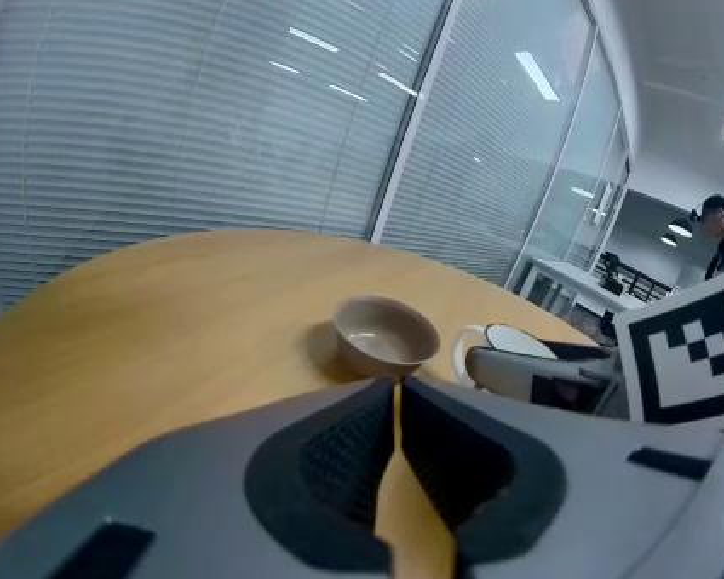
> how much further is the spot at x=515, y=217 than the spot at x=201, y=404 from the cam
I need it in millimeters. No need to be exact.
992 mm
> Which of the spot at x=614, y=271 and the spot at x=561, y=164 is the camera farther from?
the spot at x=614, y=271
> Which has the lower depth value, the spot at x=530, y=232 or the spot at x=310, y=234?
the spot at x=310, y=234
> Measure how far the spot at x=561, y=164 and the spot at x=614, y=271 are from each other. I need it in millimeters. No need to be exact.
1575 mm
